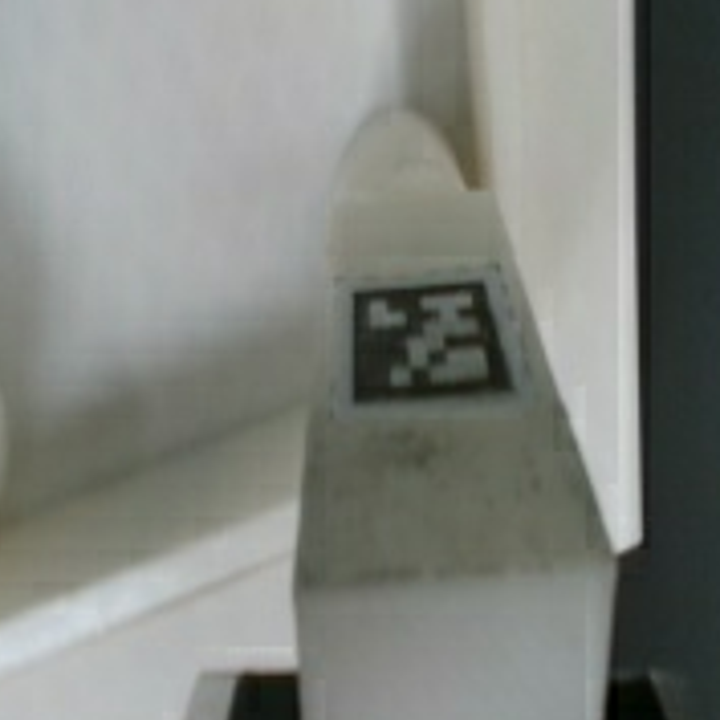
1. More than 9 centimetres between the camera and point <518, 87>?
Yes
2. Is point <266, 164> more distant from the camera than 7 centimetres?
Yes
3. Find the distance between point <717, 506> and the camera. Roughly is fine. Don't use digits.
Eighteen centimetres
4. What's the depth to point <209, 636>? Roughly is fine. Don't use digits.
Fifteen centimetres
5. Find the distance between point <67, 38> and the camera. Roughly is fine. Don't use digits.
Fourteen centimetres
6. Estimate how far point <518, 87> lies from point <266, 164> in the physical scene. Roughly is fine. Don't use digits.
Six centimetres
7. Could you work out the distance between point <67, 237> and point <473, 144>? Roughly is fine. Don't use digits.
Nine centimetres
